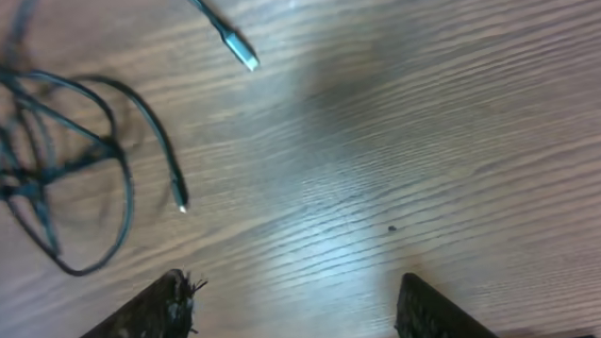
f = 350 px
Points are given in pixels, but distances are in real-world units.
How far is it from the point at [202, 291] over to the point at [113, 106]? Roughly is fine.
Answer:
19cm
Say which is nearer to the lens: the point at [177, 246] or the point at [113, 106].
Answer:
the point at [113, 106]
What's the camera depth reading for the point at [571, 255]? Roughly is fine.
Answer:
30cm
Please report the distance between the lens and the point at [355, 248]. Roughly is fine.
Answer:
31cm
